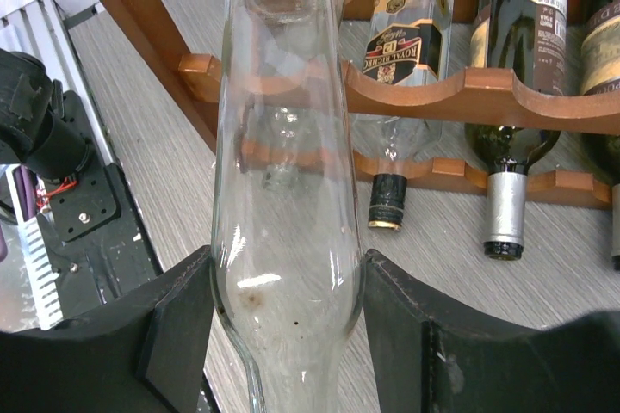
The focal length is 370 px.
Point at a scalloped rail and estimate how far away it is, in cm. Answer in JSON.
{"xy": [483, 96], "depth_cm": 21.8}
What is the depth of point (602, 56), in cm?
30.2
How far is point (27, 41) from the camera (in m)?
0.525
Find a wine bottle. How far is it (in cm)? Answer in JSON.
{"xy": [526, 33], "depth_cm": 29.9}
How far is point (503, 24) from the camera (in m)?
0.311
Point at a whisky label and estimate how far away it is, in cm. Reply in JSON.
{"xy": [405, 47], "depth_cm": 31.6}
